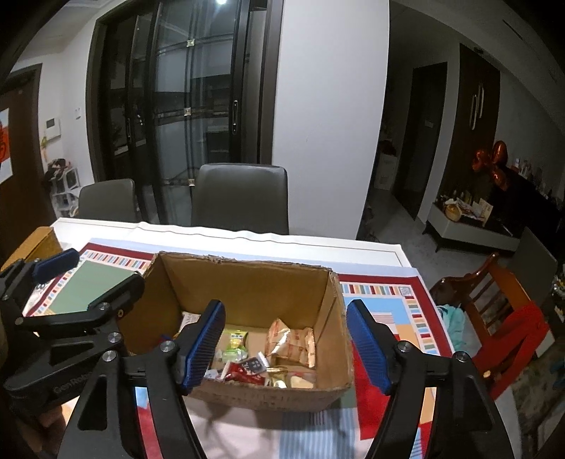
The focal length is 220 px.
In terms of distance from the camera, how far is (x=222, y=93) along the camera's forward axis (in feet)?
3.44

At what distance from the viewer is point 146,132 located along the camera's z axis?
1154mm

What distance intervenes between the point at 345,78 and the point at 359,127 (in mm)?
291

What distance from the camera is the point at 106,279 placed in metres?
0.38

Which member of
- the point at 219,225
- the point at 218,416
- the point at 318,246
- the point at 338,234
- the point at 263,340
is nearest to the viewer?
the point at 218,416

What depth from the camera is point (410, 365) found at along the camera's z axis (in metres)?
0.06

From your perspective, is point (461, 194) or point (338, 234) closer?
point (338, 234)

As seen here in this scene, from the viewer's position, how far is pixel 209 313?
101 mm

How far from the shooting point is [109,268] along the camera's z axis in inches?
16.36

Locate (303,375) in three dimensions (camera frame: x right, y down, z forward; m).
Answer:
(0.025, 0.187, 0.266)

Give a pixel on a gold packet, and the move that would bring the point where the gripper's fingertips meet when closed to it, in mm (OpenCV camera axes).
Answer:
(283, 380), offset (-5, 154, 130)

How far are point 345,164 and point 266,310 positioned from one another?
107.4cm

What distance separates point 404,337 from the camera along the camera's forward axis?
1.088ft

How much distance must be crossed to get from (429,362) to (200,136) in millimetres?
1497

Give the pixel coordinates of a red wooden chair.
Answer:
[501,304]

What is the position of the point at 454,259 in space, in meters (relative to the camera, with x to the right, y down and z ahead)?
(1.740, 0.173, 1.753)

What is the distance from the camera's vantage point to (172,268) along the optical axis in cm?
26.6

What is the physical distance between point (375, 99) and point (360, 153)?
34.0cm

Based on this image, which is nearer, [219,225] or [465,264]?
[219,225]
